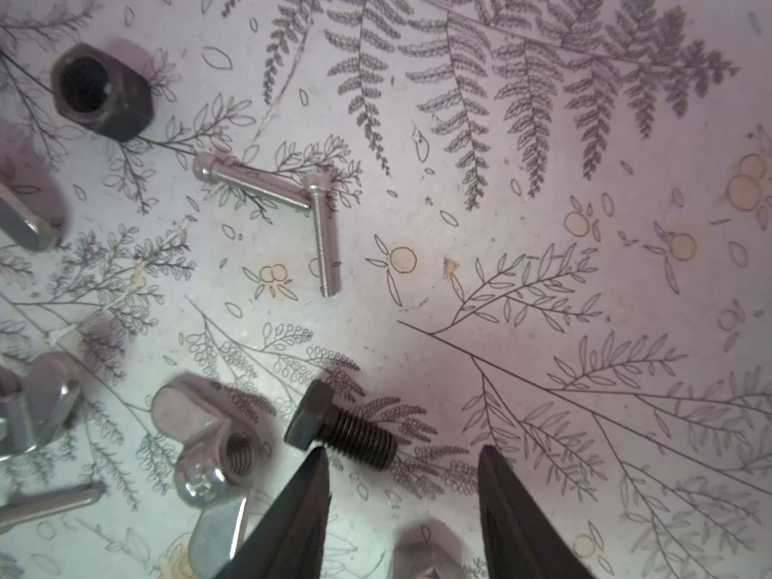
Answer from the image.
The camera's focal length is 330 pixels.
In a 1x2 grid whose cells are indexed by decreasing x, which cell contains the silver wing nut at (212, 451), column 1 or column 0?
Column 1
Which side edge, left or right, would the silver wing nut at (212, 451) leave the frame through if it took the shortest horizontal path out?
Left
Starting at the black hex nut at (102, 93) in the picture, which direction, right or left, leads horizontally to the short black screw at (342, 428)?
Right
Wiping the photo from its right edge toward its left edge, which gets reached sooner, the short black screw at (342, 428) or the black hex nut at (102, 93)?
The short black screw
